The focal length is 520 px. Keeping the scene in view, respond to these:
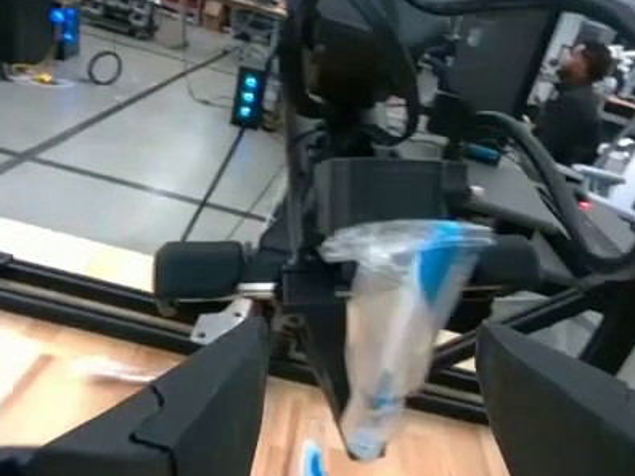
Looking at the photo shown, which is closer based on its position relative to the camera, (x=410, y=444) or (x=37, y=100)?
(x=410, y=444)

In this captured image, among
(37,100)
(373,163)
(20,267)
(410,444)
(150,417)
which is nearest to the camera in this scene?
(150,417)

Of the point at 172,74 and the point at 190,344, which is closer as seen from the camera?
the point at 190,344

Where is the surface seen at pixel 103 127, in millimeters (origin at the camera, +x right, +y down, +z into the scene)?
(-1398, -719, 3437)

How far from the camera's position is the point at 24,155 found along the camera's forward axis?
2811mm

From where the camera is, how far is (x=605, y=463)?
0.06m

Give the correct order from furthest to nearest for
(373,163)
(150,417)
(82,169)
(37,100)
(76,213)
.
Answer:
(37,100) > (82,169) > (76,213) > (373,163) > (150,417)

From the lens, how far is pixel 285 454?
0.49 metres

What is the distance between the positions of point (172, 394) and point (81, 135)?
3513 mm

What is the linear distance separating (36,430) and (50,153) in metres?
2.82

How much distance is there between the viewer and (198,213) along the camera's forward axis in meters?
2.73

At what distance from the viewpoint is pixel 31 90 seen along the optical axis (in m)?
3.68

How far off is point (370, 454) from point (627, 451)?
192 millimetres

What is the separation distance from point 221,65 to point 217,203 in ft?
10.27

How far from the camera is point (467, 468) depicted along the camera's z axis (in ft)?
1.75

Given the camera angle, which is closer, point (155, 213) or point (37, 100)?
point (155, 213)

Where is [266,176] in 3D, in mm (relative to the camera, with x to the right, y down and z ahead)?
(-331, -397, 3382)

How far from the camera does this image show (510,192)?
0.97 metres

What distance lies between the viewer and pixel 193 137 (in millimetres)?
3685

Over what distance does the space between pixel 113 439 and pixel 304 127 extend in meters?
0.22

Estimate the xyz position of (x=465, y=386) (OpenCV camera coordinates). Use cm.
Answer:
(18.1, 18.2, 63.0)

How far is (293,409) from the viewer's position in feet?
1.81

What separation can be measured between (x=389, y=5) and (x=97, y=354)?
0.48m
